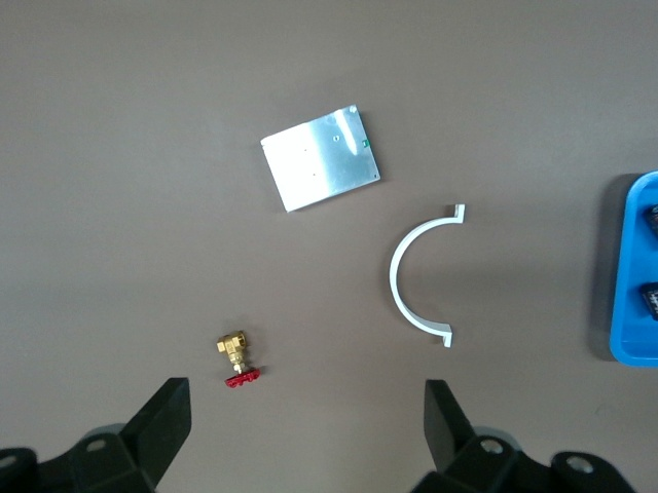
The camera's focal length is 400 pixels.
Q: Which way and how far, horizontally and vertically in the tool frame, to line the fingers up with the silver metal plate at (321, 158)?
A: 0.004m to the left, 0.149m up.
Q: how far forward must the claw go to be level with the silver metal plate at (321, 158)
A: Roughly 0.361m.
